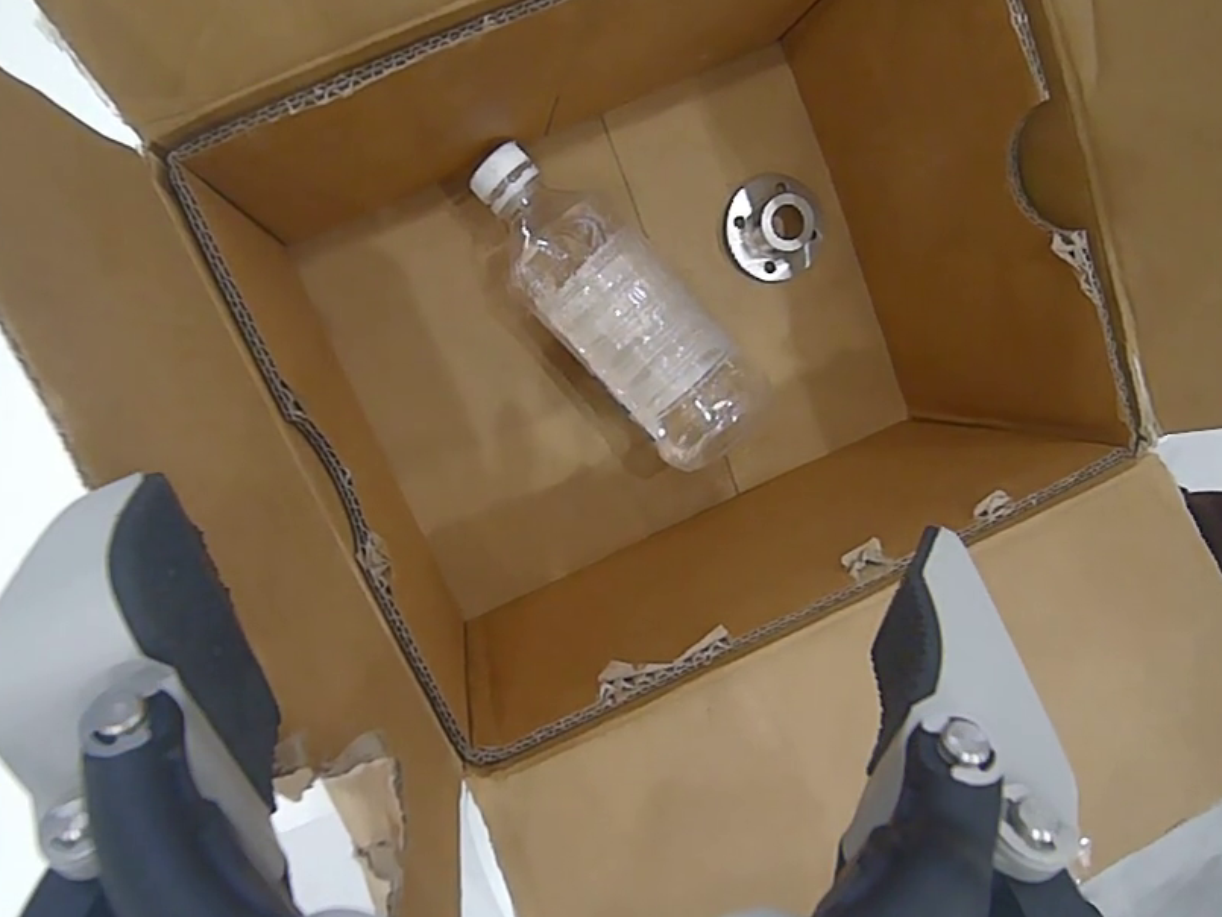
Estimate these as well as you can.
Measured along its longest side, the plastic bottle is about 7 inches.
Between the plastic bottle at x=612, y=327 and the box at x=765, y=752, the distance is 8 inches.
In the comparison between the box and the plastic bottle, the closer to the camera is the box.
